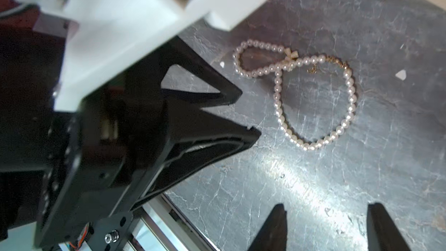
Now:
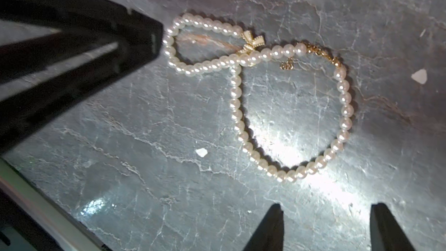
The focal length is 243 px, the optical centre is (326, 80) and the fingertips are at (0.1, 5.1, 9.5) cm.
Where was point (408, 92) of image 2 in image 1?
[393, 86]
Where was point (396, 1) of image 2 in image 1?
[384, 27]
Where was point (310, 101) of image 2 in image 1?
[327, 94]
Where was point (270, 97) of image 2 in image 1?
[300, 92]
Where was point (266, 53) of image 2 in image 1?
[299, 61]
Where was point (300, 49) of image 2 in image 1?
[321, 58]
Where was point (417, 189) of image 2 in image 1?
[402, 155]
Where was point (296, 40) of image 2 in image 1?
[319, 53]
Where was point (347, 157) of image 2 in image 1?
[353, 132]
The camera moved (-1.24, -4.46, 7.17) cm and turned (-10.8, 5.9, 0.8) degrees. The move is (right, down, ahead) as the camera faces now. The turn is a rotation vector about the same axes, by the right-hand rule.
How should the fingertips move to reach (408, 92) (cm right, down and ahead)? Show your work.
Same point in image 1: (393, 86)
Lens distortion: small
With the camera's turn undone = (393, 86) rotated by (10.8, -5.9, -0.8) degrees = (367, 39)
Disparity in y = 39 - 92 = -53 px
Pixels from centre = 39 - 80 = -41 px
Depth = (focal length * move down - pixels from centre * move ahead) / disparity = (243 * (-4.46) - (-41) * 7.17) / (-53) = (-1083.78 - (-293.97)) / (-53) = -789.81 / (-53) = 14.9 cm
Right of the camera = (x - centre x) * depth / focal length = (408 - 326) * 14.9 / 243 = 5.0 cm
Down from the camera = (y - centre y) * depth / focal length = (92 - 80) * 14.9 / 243 = 0.7 cm
From the fingertips = (right, down, depth) - fingertips = (5.0, 0.7, 14.9) - (0.1, 5.1, 9.5) = (4.9, -4.4, 5.4) cm
Between the fingers? no
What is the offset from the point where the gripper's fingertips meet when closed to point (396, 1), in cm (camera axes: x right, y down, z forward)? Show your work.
Same point in image 1: (384, 27)
Lens distortion: small
With the camera's turn undone = (384, 27) rotated by (10.8, -5.9, -0.8) degrees = (360, -23)
Disparity in x = 360 - 396 = -36 px
Pixels from centre = 360 - 326 = 34 px
Depth = (focal length * move right - pixels from centre * move ahead) / disparity = (243 * (-1.24) - 34 * 7.17) / (-36) = (-301.32 - 243.78) / (-36) = -545.1 / (-36) = 15.1 cm
Right of the camera ~ 4.4 cm
Down from the camera ~ -4.6 cm
From the fingertips = (right, down, depth) - fingertips = (4.4, -4.6, 15.1) - (0.1, 5.1, 9.5) = (4.3, -9.7, 5.6) cm
Between the fingers? no
